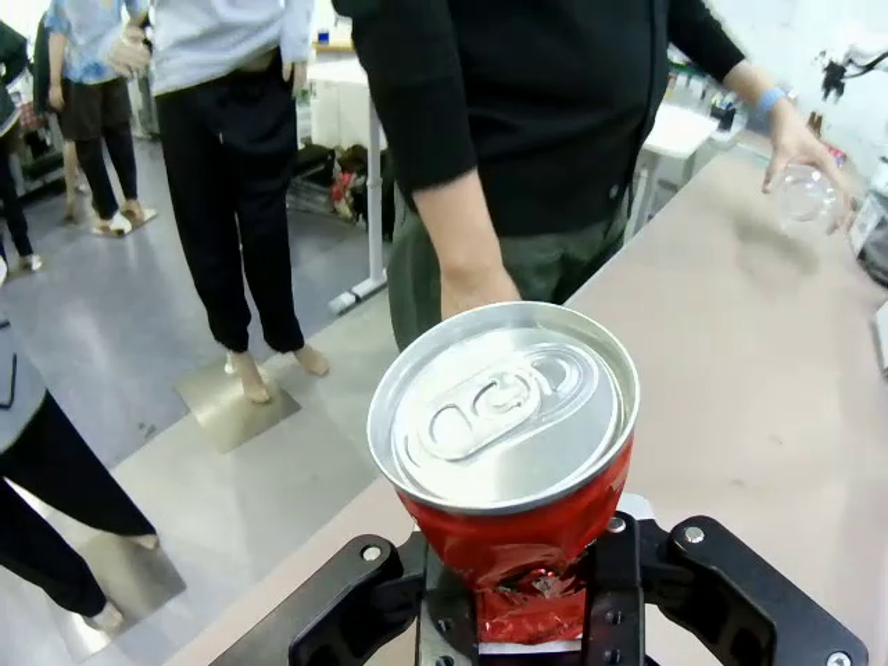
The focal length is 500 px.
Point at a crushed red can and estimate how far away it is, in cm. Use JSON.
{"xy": [501, 422], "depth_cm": 8.8}
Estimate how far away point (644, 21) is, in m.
0.417
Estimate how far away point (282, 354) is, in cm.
164.0
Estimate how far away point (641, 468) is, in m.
0.272
